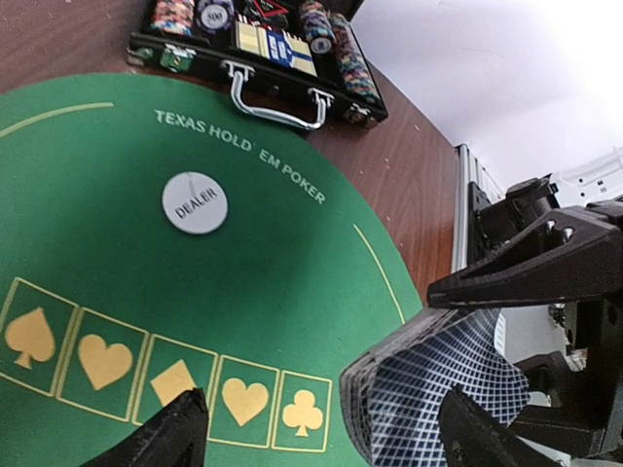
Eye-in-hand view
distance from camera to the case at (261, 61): 26.7 centimetres
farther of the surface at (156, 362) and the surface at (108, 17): The surface at (108, 17)
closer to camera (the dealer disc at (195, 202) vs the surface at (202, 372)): The surface at (202, 372)
